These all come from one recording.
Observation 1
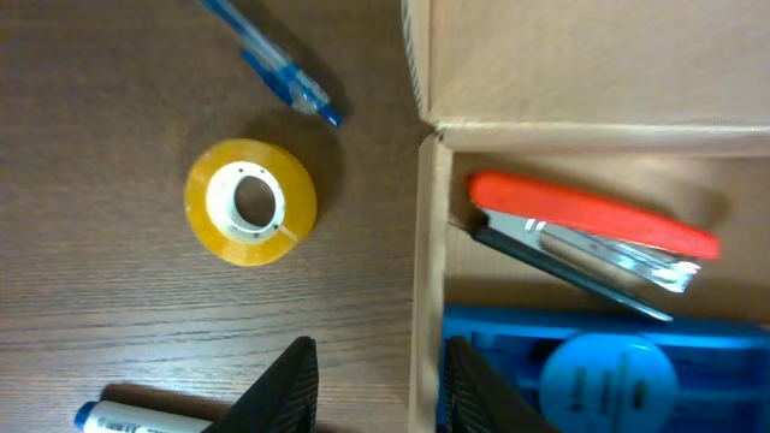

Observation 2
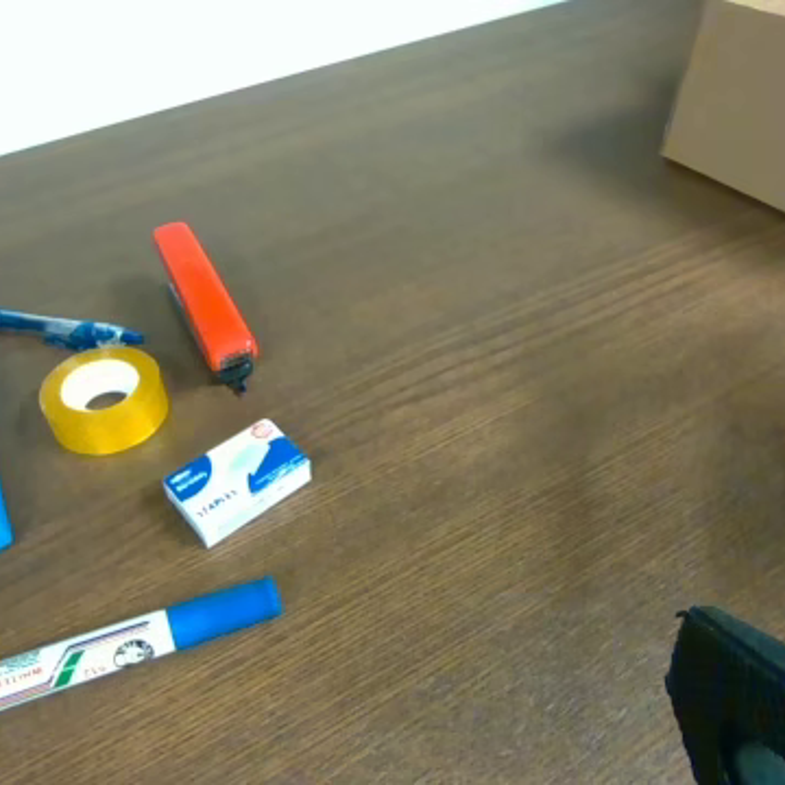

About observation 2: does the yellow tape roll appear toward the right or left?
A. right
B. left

B

